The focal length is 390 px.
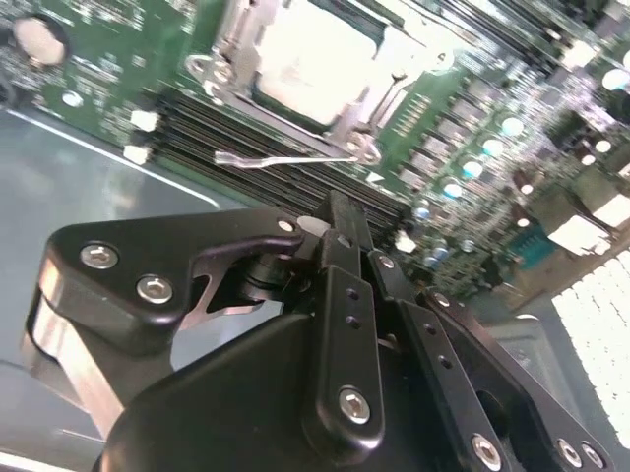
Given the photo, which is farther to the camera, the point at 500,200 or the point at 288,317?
the point at 500,200

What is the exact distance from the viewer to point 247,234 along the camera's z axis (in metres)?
0.098

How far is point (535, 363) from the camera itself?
0.187 metres

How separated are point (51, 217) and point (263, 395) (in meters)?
0.154

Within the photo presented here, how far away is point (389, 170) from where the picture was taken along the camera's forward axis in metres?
0.209

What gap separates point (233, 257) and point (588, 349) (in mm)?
177

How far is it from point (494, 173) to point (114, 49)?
0.648 feet

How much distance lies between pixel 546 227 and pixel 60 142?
0.253 m

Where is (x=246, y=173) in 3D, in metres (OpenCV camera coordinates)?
(-0.037, -0.034, 0.217)

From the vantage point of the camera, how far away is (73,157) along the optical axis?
197 mm

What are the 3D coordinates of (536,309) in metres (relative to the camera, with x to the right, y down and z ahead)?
(0.123, 0.042, 0.213)

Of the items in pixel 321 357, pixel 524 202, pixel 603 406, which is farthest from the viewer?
pixel 524 202

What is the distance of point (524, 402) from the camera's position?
88mm

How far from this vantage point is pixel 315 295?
0.095 m

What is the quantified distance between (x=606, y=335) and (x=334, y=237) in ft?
0.474

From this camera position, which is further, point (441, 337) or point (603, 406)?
point (603, 406)

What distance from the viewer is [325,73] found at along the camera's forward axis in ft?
0.561

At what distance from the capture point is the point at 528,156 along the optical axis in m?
0.197

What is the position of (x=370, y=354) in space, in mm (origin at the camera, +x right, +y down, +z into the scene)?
(11, 23, 76)

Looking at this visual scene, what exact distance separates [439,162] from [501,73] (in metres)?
0.049

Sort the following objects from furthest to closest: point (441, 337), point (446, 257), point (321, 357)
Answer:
point (446, 257) → point (441, 337) → point (321, 357)

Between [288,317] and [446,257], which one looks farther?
[446,257]

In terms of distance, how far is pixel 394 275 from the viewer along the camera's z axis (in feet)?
0.390
